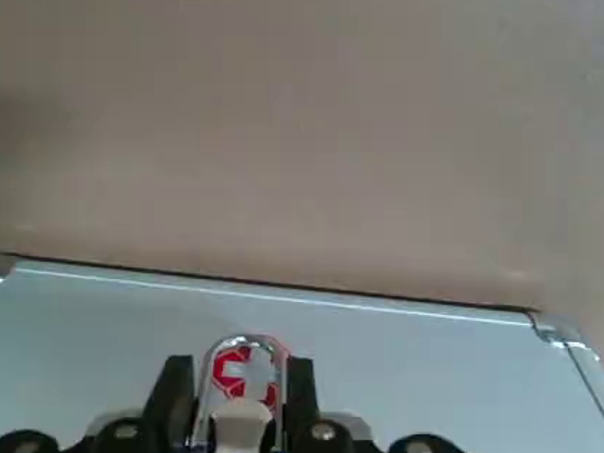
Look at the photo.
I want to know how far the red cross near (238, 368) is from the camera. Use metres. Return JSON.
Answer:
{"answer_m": 0.177}
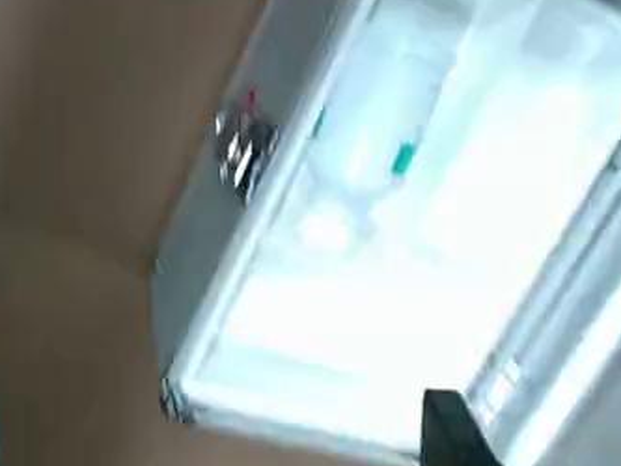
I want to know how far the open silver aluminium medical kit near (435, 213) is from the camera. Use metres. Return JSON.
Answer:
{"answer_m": 0.323}
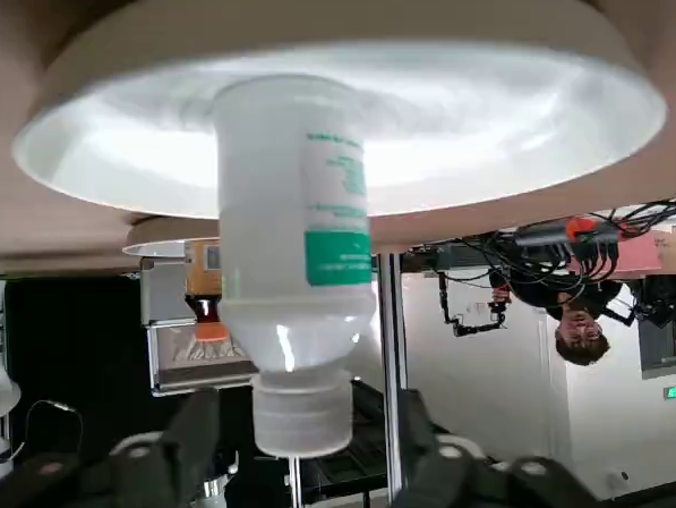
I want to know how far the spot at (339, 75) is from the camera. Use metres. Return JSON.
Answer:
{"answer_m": 0.116}
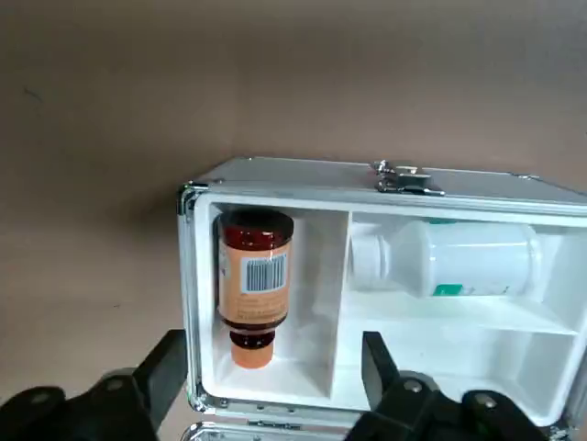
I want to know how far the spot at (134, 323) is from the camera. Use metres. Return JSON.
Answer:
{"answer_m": 0.361}
